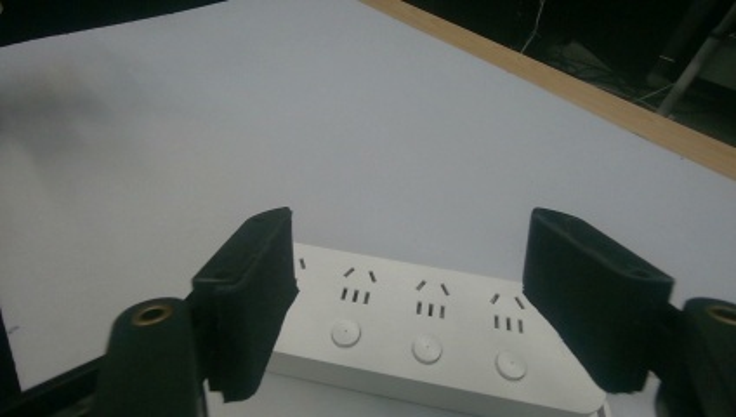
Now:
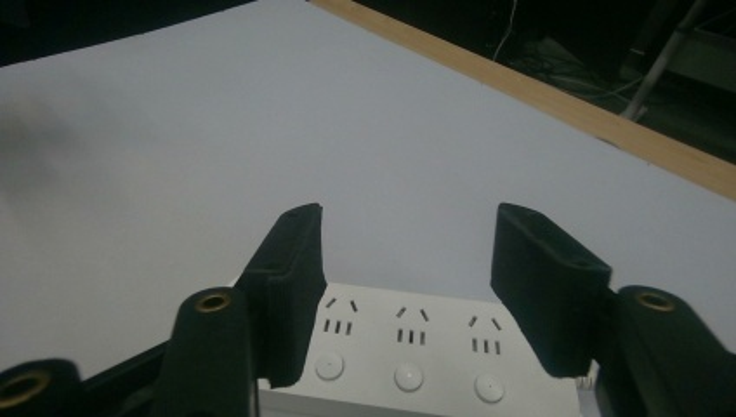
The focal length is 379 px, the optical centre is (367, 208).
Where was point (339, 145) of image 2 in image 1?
[361, 125]
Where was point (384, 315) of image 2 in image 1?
[403, 287]
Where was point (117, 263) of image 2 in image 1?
[136, 226]
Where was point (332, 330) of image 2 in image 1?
[349, 299]
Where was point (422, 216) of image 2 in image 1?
[444, 198]
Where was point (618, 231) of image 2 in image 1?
[648, 224]
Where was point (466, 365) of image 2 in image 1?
[486, 341]
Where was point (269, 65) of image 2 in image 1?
[295, 47]
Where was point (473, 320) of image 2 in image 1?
[495, 297]
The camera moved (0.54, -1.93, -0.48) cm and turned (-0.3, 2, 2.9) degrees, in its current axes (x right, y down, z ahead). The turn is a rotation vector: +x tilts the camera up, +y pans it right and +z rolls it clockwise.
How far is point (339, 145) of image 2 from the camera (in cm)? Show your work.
In image 1: (361, 125)
Lens distortion: small
Corrected for the turn = (361, 125) rotated by (0.3, -2, -2.9) degrees = (343, 124)
Disparity in y = 124 - 145 = -21 px
Pixels from centre = 124 - 208 = -84 px
Depth = (focal length * move down - pixels from centre * move ahead) / disparity = (379 * (-1.93) - (-84) * (-0.48)) / (-21) = (-731.47 - 40.32) / (-21) = -771.79 / (-21) = 36.8 cm
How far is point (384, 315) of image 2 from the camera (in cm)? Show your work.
In image 1: (403, 287)
Lens distortion: small
Corrected for the turn = (403, 287) rotated by (0.3, -2, -2.9) degrees = (394, 283)
Disparity in y = 283 - 315 = -32 px
Pixels from centre = 283 - 208 = 75 px
Depth = (focal length * move down - pixels from centre * move ahead) / disparity = (379 * (-1.93) - 75 * (-0.48)) / (-32) = (-731.47 - (-36)) / (-32) = -695.47 / (-32) = 21.7 cm
